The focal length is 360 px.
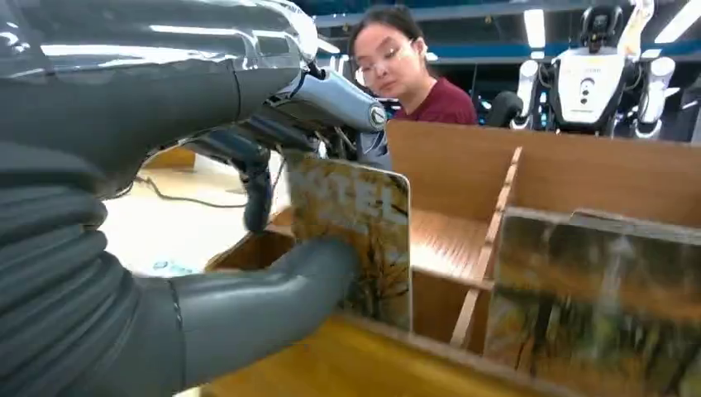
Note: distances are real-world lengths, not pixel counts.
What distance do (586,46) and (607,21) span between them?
0.127 meters

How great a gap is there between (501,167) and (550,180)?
0.030 metres

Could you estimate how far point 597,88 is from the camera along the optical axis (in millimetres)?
1604

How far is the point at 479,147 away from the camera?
23.4cm

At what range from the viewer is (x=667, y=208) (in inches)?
7.67

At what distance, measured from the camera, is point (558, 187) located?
217 mm

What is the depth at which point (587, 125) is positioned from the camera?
167.4 cm

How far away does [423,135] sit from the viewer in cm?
24.9

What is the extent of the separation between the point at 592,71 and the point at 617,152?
177.2 centimetres

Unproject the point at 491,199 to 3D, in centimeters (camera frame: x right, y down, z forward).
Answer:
(9.0, 0.0, 23.7)

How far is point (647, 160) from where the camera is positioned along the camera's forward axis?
0.194 m

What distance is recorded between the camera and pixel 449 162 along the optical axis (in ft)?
0.803

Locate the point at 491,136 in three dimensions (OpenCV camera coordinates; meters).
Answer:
(0.087, -0.041, 0.229)

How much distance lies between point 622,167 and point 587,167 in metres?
0.017

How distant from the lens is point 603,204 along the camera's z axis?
0.683 feet

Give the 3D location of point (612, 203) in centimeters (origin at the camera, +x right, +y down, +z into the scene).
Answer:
(15.1, 0.2, 20.6)
